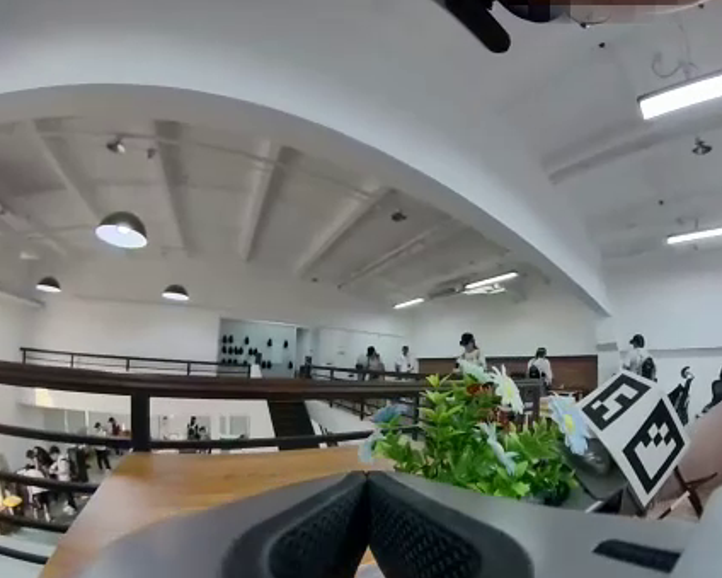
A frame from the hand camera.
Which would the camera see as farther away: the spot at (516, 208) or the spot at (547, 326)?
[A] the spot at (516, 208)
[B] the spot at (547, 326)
[B]
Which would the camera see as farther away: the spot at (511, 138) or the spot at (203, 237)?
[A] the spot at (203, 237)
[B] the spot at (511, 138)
[A]
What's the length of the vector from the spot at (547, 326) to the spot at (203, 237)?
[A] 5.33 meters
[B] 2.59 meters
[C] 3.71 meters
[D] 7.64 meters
[D]
